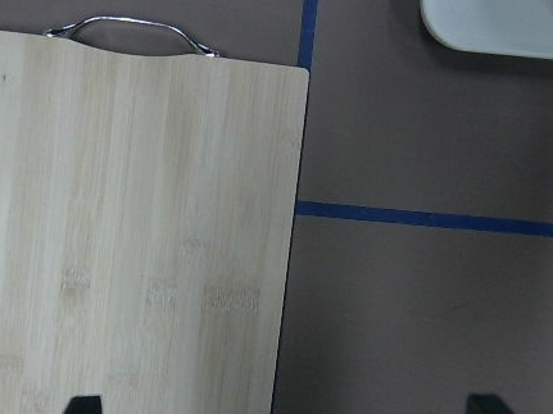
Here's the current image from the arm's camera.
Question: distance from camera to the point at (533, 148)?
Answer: 17 inches

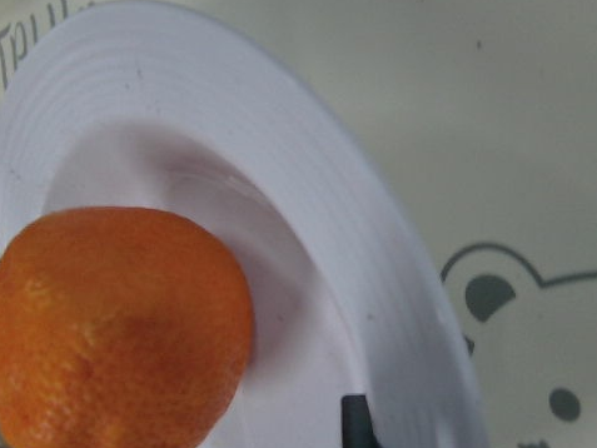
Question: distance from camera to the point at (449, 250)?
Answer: 7 inches

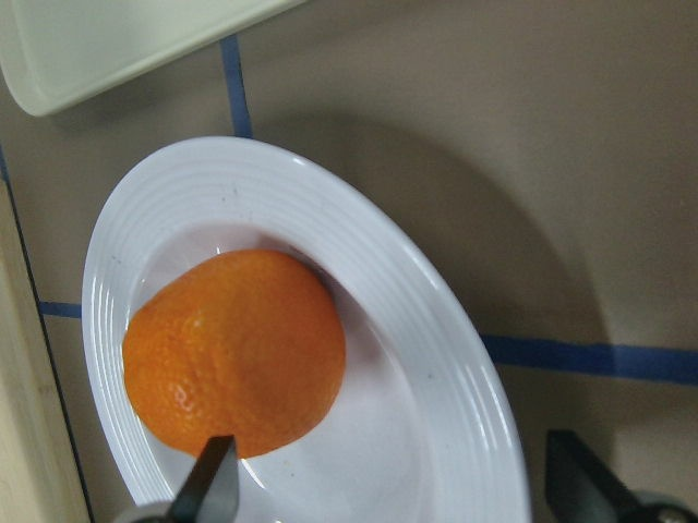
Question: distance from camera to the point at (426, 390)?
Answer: 6 inches

